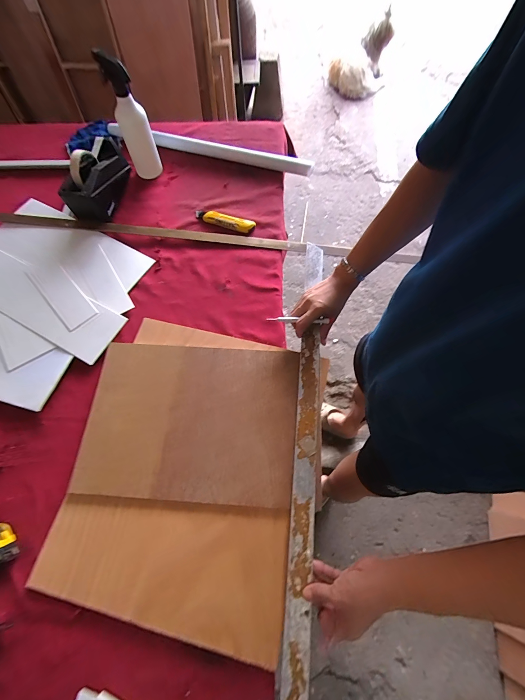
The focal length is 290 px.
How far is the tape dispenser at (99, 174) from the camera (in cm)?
68.7
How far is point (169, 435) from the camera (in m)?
0.528
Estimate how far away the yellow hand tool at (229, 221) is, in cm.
69.9
